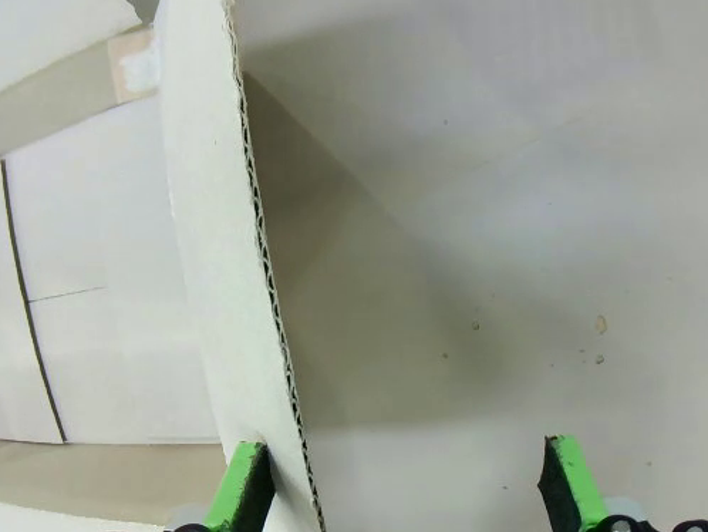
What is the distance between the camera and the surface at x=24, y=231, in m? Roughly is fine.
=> Roughly 0.36 meters.
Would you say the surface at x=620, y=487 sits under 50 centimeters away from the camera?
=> Yes.
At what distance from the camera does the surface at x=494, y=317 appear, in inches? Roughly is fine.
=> Around 12 inches.
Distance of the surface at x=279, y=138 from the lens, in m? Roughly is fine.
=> Roughly 0.31 meters from the viewpoint.
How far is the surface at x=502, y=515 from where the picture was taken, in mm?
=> Roughly 311 millimeters.
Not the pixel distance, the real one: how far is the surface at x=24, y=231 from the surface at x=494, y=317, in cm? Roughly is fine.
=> About 36 centimeters, straight-line.
